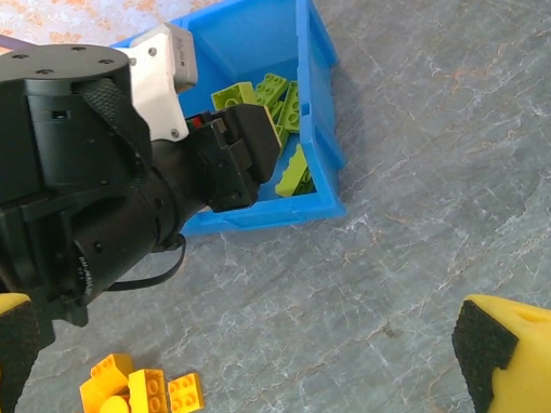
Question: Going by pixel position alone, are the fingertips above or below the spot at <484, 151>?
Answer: Below

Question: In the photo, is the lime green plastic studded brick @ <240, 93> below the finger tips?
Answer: No

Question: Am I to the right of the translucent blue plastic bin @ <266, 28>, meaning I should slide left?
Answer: No

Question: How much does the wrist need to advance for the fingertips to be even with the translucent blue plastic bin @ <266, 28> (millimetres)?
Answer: ~436 millimetres

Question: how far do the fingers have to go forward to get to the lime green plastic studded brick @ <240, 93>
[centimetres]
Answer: ~39 centimetres

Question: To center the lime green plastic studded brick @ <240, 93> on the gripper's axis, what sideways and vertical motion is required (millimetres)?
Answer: Left 4 millimetres / down 74 millimetres

